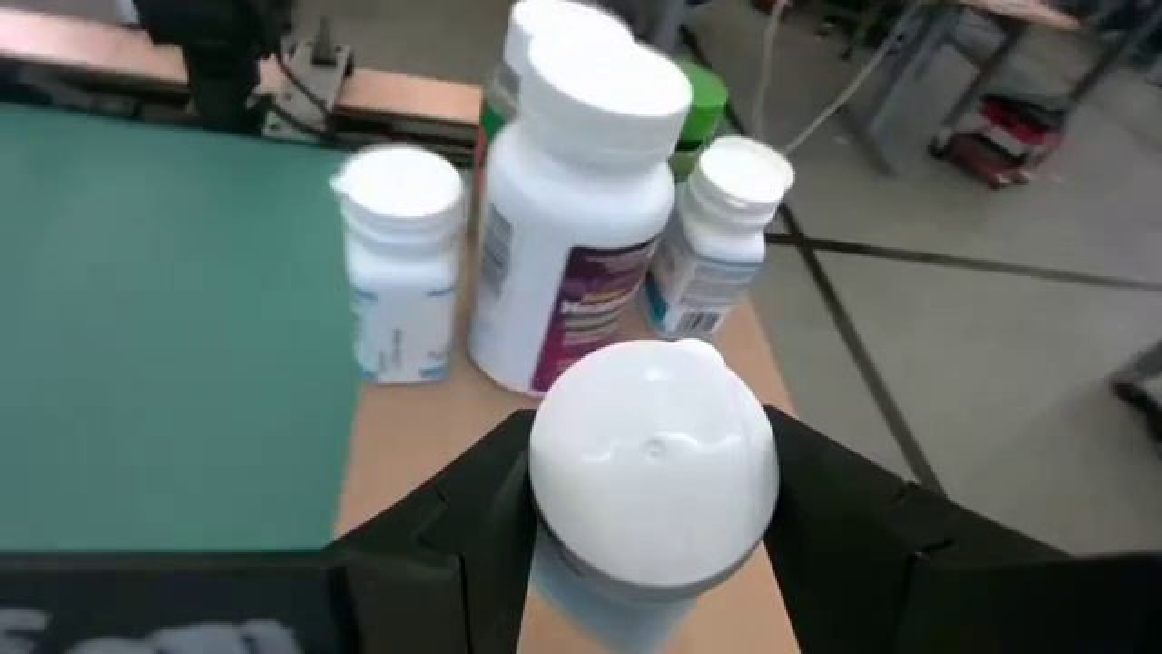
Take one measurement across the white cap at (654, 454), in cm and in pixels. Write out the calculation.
Physical size ≈ 4.1 cm
Opposite edges: (654, 340), (654, 596)
Size in the image = 596 − 340 = 256 px
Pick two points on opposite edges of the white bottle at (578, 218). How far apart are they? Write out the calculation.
Physical size ≈ 5.7 cm
Opposite edges: (485, 202), (659, 232)
Size in the image = √((659 − 485)² + (232 − 202)²) = 177 px
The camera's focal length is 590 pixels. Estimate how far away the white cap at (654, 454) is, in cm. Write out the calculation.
Distance from the camera = focal length × physical size ÷ size in the image = 590 × 4.1 ÷ 256 = 9.4 cm
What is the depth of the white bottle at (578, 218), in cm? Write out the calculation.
Distance from the camera = focal length × physical size ÷ size in the image = 590 × 5.7 ÷ 177 = 19.0 cm
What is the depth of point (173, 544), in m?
0.308
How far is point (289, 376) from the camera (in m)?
0.387
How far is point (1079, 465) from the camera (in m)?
1.773
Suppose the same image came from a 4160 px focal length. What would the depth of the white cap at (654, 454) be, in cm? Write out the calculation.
Distance from the camera = focal length × physical size ÷ size in the image = 4160 × 4.1 ÷ 256 = 66.6 cm
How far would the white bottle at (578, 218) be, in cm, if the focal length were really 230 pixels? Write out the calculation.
Distance from the camera = focal length × physical size ÷ size in the image = 230 × 5.7 ÷ 177 = 7.4 cm
